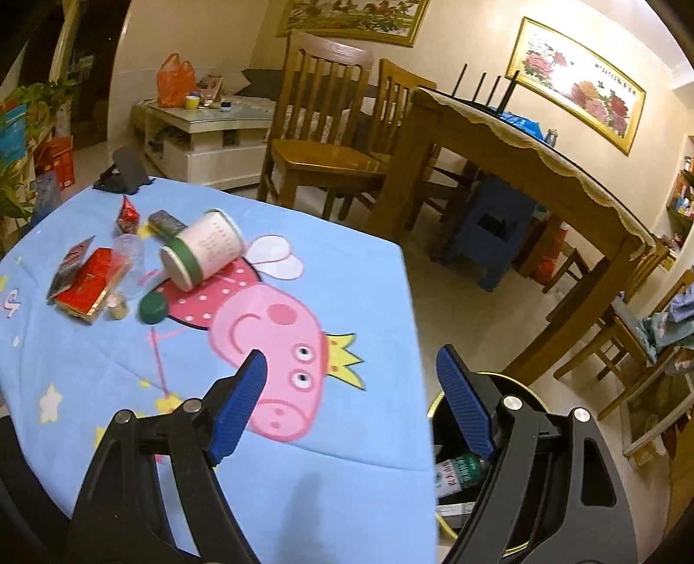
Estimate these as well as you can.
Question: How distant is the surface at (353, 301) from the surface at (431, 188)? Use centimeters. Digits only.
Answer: 89

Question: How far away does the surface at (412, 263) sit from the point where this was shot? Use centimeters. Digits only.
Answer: 134

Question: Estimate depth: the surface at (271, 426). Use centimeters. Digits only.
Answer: 16

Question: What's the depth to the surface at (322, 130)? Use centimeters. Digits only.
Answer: 107

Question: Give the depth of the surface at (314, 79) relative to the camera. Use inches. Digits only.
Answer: 35

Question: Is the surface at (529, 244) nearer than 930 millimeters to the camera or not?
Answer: No

